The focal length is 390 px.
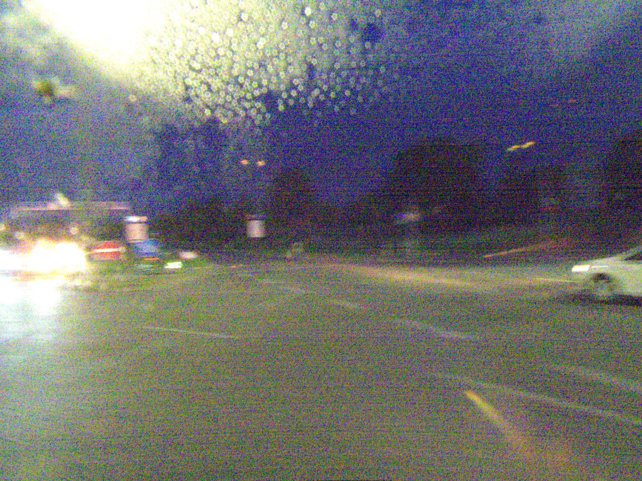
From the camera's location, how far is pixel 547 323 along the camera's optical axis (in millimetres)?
6407

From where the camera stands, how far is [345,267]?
1962 centimetres

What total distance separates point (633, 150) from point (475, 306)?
53.2 meters

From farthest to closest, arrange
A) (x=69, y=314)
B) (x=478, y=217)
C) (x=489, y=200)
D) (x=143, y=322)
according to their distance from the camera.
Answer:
(x=489, y=200), (x=478, y=217), (x=69, y=314), (x=143, y=322)

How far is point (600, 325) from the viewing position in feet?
20.2

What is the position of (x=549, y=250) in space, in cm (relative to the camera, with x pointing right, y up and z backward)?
(1589, -64, -2641)

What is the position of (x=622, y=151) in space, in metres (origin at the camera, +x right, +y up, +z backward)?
(38.53, 10.95, -48.12)

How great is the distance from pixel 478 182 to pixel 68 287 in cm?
3776

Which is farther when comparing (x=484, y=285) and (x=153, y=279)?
(x=153, y=279)

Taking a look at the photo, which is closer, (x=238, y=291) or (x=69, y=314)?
(x=69, y=314)

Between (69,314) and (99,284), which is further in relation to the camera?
(99,284)

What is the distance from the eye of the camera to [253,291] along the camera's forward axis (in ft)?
38.2

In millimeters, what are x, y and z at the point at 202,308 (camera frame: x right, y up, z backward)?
(-2610, -1453, -8860)

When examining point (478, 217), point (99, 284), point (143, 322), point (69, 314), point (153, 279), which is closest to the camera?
point (143, 322)

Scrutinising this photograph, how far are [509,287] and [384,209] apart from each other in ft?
94.7

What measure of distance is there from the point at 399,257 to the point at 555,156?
35.2ft

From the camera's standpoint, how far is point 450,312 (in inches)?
297

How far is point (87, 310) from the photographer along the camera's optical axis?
9190mm

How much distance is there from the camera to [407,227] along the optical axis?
1779 inches

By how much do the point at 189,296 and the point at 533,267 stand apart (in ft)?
47.5

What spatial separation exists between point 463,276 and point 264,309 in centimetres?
855

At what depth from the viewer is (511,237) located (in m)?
28.6

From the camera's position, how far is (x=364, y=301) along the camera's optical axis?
916cm
